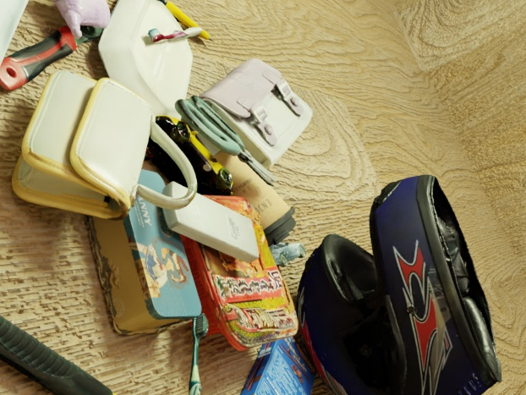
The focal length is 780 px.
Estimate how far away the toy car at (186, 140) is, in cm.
97.1
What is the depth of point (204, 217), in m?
0.851
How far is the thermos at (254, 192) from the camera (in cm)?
104.8
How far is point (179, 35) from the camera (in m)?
1.080
